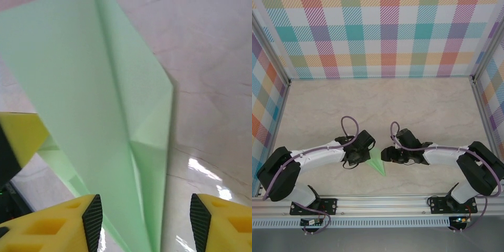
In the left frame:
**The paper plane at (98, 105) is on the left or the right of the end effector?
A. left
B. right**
A.

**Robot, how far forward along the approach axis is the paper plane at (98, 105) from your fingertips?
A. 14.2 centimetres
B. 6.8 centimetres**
B.

